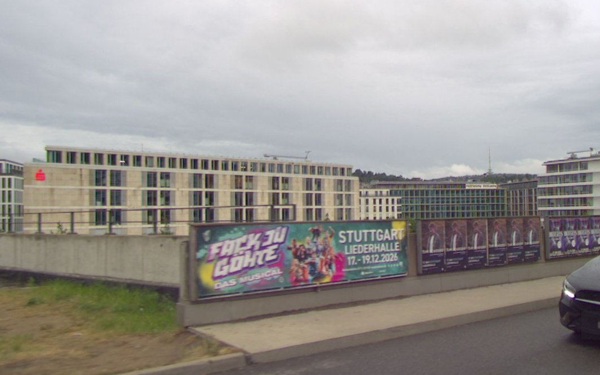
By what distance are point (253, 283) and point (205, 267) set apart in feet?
2.24

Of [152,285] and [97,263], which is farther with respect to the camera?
[97,263]

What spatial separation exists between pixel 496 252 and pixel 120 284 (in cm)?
678

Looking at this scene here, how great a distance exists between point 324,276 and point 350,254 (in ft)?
1.88

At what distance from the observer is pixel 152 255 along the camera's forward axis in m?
10.0

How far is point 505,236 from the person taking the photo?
34.0 ft

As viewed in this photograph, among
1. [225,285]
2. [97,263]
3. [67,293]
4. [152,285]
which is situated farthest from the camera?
[97,263]

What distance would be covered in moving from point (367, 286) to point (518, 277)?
13.0ft

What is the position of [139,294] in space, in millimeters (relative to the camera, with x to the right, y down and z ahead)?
(-2565, 1653, 9166)

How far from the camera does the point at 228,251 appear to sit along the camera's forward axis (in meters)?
6.96

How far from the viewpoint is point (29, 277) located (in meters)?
11.6

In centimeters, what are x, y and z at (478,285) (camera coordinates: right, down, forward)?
(313, 164, 956)

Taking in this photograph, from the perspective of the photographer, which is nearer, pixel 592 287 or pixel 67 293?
pixel 592 287

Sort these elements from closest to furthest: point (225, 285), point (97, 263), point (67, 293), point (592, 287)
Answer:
point (592, 287), point (225, 285), point (67, 293), point (97, 263)

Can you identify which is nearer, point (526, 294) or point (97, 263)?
point (526, 294)

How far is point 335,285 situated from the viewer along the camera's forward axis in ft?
26.2

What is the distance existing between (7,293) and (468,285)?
8.00 meters

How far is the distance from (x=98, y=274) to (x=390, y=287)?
580cm

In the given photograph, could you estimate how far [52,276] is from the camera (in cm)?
1157

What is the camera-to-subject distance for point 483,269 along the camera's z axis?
10.00 m

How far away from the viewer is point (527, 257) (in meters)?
10.9

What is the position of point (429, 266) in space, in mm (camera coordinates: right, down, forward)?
(2131, 1250, 9042)

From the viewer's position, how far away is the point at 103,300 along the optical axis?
30.2ft
